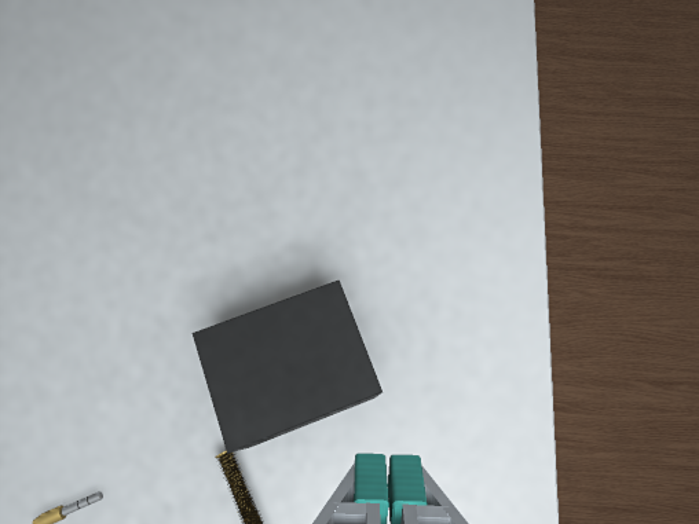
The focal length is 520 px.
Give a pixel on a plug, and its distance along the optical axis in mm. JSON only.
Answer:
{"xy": [63, 510], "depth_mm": 390}

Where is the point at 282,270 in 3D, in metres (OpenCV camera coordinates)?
(-0.059, 0.007, 0.457)

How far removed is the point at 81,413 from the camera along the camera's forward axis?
1.373 feet

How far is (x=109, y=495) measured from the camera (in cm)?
40.1

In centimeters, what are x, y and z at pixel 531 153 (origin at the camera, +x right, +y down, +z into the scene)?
(17.4, -10.4, 49.5)

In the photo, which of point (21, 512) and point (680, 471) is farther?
point (680, 471)

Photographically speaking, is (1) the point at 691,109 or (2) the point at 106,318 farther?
(1) the point at 691,109

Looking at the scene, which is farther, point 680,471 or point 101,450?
point 680,471

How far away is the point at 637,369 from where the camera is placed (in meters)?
1.321

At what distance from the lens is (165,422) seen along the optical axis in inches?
16.43

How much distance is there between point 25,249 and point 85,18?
0.251m

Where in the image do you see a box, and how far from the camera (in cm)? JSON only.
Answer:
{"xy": [285, 366], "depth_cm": 34.4}

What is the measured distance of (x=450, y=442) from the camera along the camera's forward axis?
0.416 m

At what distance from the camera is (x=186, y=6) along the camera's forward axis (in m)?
0.540

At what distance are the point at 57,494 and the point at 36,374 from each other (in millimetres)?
96

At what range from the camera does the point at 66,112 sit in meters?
0.501

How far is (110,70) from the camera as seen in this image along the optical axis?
516 mm

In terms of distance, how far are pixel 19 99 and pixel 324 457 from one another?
443 mm

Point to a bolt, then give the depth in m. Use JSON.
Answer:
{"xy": [240, 490], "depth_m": 0.386}

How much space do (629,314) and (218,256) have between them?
1.250 m
